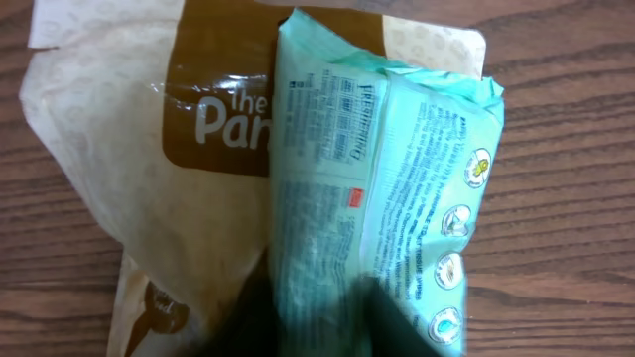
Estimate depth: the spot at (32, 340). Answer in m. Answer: 0.127 m
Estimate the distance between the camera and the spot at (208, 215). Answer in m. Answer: 0.112 m
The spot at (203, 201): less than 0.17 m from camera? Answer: Yes
